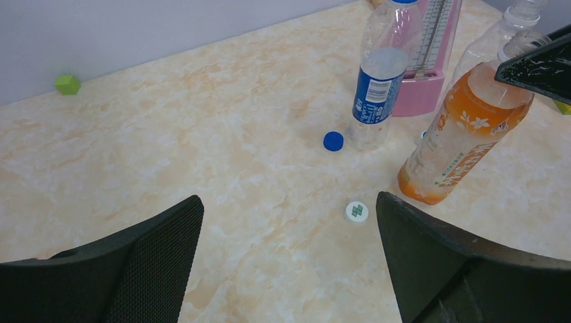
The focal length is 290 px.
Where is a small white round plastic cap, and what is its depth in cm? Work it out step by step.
Location: (355, 210)
Opposite edges: (345, 211), (367, 211)
Size in the image = 367 - 345 = 22 px
Real size: about 2.9 cm
Distance from the camera = focal length * real size / size in the image = 290 * 2.9 / 22 = 38.2 cm
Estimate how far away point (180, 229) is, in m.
0.114
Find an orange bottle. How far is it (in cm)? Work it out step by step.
Location: (484, 108)
Opposite edges: (449, 90), (499, 139)
Size in the image = sqrt((499 - 449)^2 + (139 - 90)^2) = 70 px
Real size: about 6.0 cm
Distance from the camera = focal length * real size / size in the image = 290 * 6.0 / 70 = 24.9 cm
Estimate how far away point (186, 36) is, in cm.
57.2
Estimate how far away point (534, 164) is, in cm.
42.2
